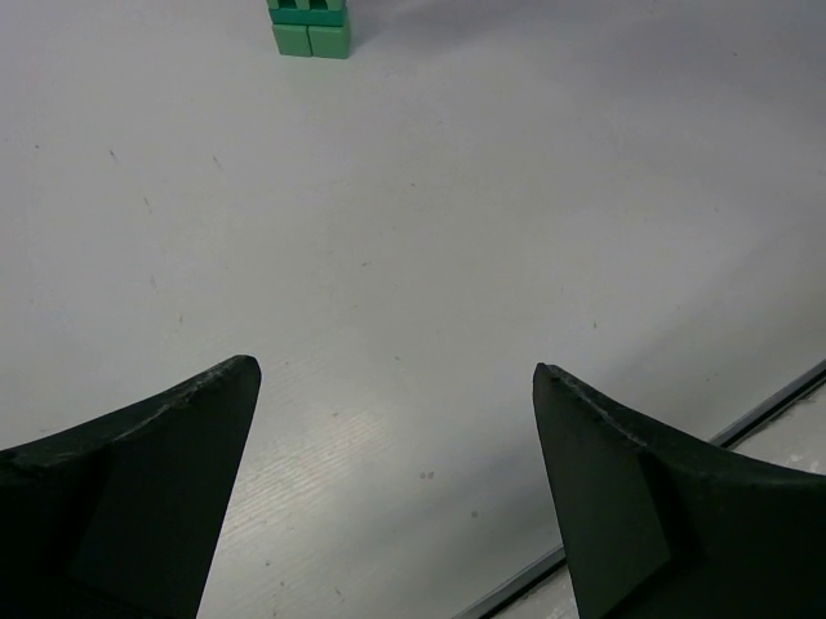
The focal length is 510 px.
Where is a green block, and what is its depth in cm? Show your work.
Location: (291, 38)
Endpoints: (276, 40), (309, 40)
Span in pixels = 309 − 276 = 33 px
Physical span ≈ 2.8 cm
Distance = focal length × physical span ÷ span in pixels = 510 × 2.8 ÷ 33 = 43.3 cm
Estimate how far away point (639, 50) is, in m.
0.450
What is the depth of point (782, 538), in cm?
5.1
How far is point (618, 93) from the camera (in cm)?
43.6
